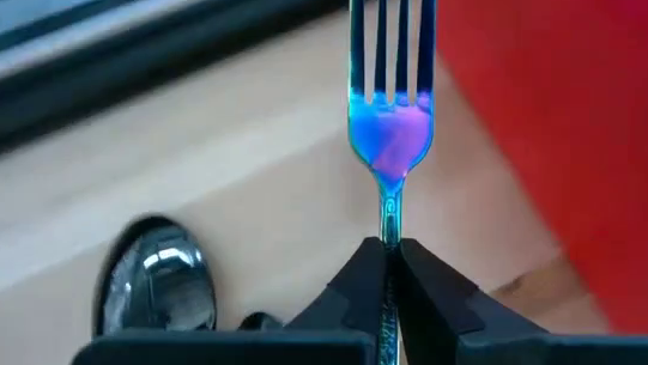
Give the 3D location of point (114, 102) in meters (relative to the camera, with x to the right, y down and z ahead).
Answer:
(-0.089, -0.034, 0.168)

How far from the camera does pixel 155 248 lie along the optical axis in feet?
0.491

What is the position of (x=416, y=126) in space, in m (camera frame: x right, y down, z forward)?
(0.023, -0.014, 0.096)

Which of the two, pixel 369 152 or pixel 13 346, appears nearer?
pixel 369 152

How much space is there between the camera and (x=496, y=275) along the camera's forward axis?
150 mm

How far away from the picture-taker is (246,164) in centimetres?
16.3

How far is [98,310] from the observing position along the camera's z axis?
0.145 metres

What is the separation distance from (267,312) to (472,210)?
92mm

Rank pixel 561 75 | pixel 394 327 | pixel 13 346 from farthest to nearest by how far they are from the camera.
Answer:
pixel 13 346
pixel 561 75
pixel 394 327

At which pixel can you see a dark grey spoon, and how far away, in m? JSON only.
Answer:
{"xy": [156, 294], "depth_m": 0.142}

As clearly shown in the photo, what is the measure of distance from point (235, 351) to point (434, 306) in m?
0.041

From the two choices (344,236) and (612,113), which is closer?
(612,113)

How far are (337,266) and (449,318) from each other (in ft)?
0.306

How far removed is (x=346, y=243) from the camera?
0.154 m

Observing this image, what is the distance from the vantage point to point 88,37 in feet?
0.546

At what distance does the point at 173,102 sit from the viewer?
17.1 centimetres

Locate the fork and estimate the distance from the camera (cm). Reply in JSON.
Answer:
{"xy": [391, 115], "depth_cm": 9.7}

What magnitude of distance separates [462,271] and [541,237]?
37mm

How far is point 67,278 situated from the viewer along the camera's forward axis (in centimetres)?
15.2
